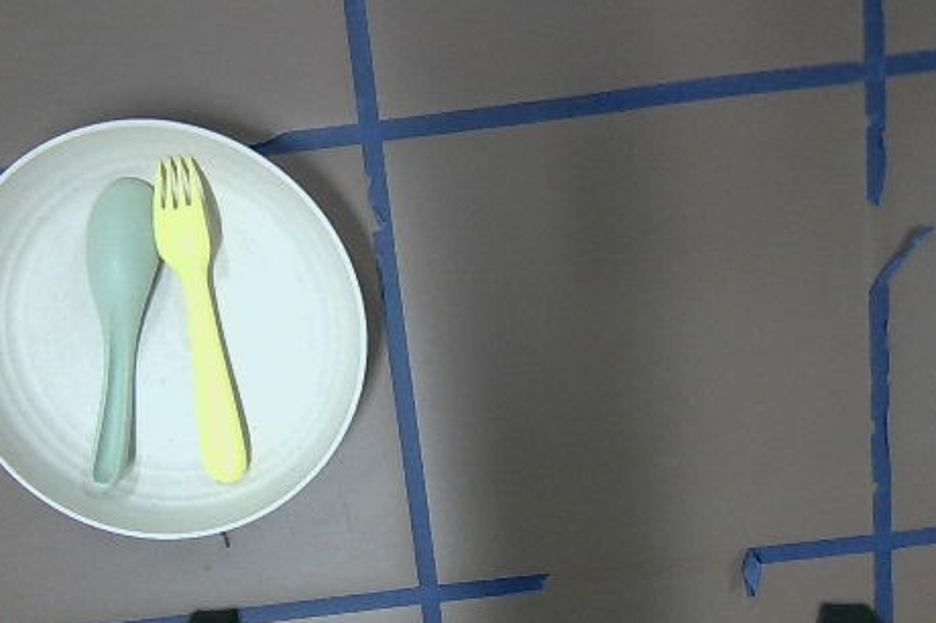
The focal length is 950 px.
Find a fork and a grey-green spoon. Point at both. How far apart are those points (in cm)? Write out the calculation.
Fork: pixel (182, 229), depth ≈ 44.6 cm
Grey-green spoon: pixel (123, 257), depth ≈ 45.2 cm
Gap in the image plane ≈ 3.2 cm
Depth gap = 45.2 − 44.6 = 0.6 cm
Total distance = √(gap in the image plane² + depth gap²) = √(3.2² + 0.6²) = 3.3 cm
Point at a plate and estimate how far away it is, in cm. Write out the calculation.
Location: (23, 334)
Edges: (154, 121), (154, 536)
Apparent span = 536 − 121 = 415 px
True span ≈ 20.1 cm
Depth = focal length × true span ÷ apparent span = 950 × 20.1 ÷ 415 = 46.0 cm
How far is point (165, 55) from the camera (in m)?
0.45
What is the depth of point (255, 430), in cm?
48.1
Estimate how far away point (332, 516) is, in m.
0.49
